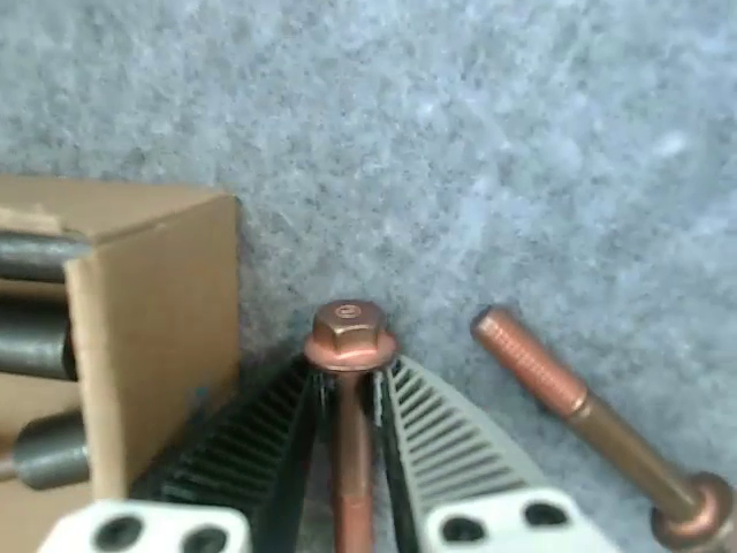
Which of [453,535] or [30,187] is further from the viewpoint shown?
[30,187]

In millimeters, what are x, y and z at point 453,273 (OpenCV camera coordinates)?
(19, -1, 116)

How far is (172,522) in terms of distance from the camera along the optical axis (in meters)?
0.073

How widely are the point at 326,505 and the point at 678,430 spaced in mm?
91

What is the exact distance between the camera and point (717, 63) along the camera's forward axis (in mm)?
96

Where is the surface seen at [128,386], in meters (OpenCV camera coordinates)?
(-0.036, 0.016, 0.079)

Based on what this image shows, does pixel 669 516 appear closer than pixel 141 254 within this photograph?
No

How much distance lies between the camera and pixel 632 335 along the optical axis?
0.116 meters

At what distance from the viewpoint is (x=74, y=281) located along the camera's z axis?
0.068 meters

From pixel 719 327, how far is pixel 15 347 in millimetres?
151

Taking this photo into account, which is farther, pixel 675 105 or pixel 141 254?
pixel 675 105

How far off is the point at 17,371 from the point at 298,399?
0.062m

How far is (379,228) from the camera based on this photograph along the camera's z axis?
11.4 centimetres

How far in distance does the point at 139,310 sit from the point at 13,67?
0.070 meters

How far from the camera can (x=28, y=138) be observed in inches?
4.51

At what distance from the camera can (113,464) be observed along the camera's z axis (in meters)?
0.077

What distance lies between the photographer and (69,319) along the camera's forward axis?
4.37 inches

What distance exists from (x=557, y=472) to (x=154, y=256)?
4.23 inches

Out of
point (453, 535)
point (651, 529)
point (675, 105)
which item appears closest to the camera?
point (453, 535)

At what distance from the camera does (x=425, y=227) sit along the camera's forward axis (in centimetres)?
11.3

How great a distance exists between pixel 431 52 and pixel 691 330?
8.1 cm

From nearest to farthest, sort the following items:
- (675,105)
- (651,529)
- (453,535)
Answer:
(453,535) → (675,105) → (651,529)

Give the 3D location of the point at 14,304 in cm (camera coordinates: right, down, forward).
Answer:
(-7.8, 0.6, 11.4)
